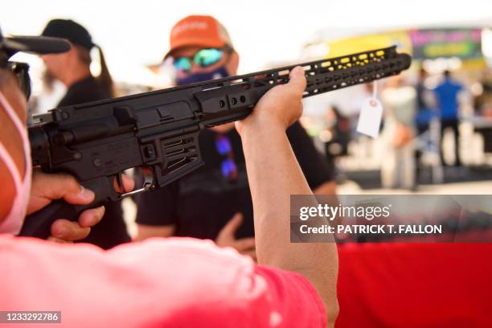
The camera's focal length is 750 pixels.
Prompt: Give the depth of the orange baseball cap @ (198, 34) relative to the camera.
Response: About 225.8 centimeters

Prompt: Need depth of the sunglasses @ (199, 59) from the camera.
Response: About 224.5 centimeters

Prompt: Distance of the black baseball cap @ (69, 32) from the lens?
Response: About 243.7 centimeters

